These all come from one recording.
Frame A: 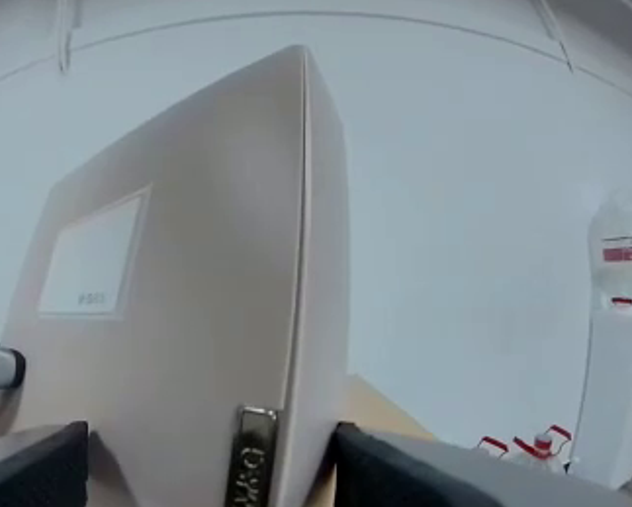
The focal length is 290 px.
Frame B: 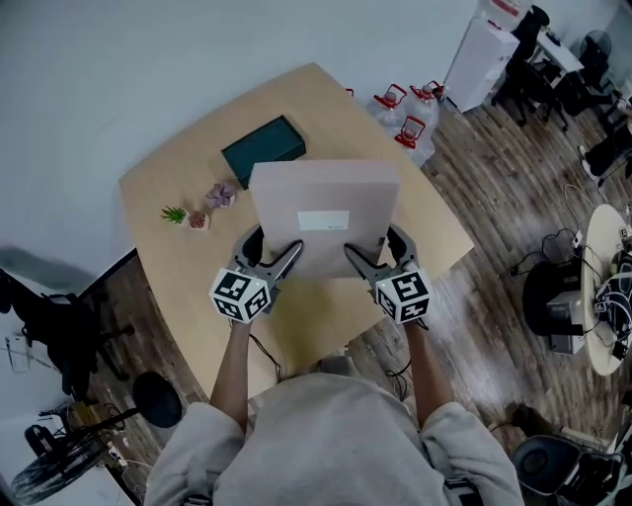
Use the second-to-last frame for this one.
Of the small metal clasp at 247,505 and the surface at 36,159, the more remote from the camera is the surface at 36,159.
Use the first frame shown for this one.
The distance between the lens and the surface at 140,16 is 906 mm.
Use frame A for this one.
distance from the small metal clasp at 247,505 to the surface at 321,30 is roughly 1370 mm
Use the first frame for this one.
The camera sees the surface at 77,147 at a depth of 802 mm.
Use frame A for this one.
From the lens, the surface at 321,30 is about 1058 mm away.
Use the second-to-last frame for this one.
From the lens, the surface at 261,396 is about 59 mm away.
